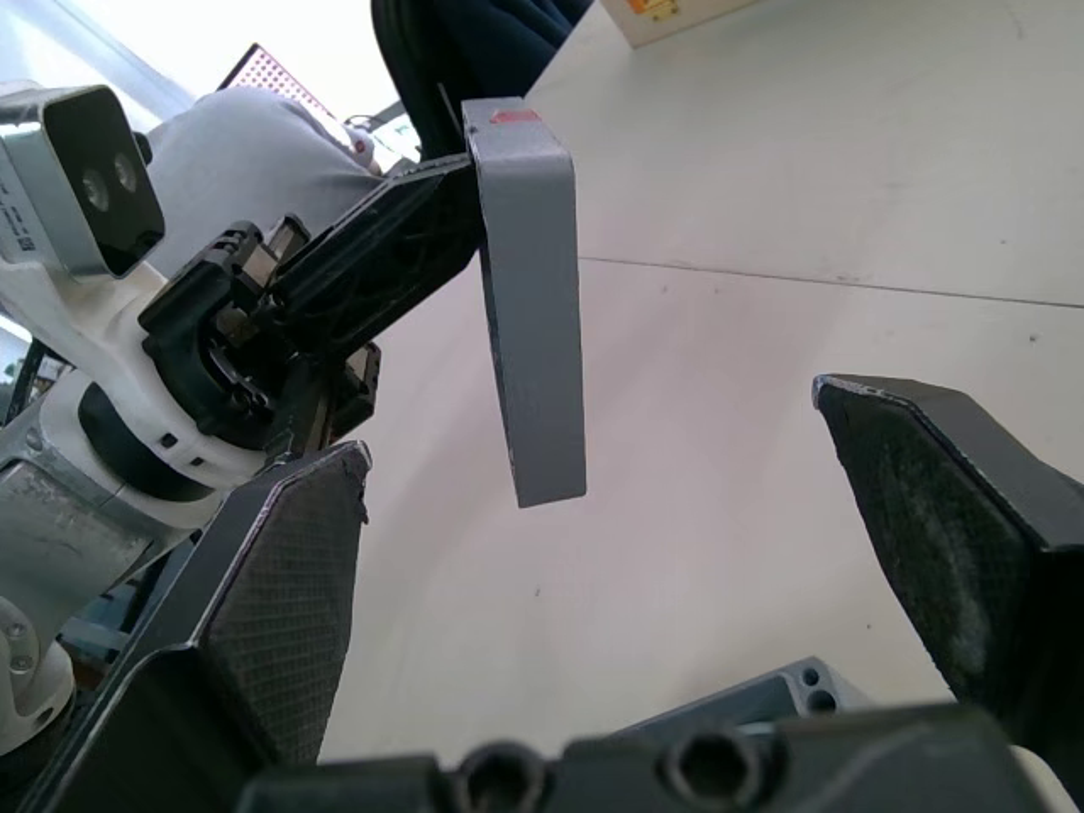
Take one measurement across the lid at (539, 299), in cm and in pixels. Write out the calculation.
True size ≈ 1.6 cm
Edges: (487, 305), (578, 295)
Apparent size = √((578 - 487)² + (305 - 295)²) = 92 px
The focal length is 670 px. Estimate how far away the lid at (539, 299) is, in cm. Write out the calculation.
Distance = focal length · true size / apparent size = 670 · 1.6 / 92 = 11.7 cm
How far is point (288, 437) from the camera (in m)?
0.15
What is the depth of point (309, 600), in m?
0.08
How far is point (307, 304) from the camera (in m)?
0.17
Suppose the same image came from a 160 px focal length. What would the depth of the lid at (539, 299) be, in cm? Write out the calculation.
Distance = focal length · true size / apparent size = 160 · 1.6 / 92 = 2.8 cm
